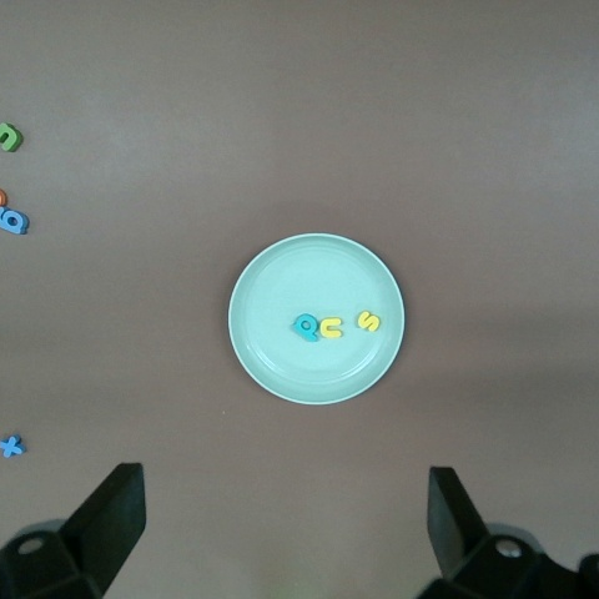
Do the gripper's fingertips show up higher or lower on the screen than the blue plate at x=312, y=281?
Lower.
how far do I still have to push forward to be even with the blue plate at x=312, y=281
40.0 centimetres.
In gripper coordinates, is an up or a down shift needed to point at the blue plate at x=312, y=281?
Up.
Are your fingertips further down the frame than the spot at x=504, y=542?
No.
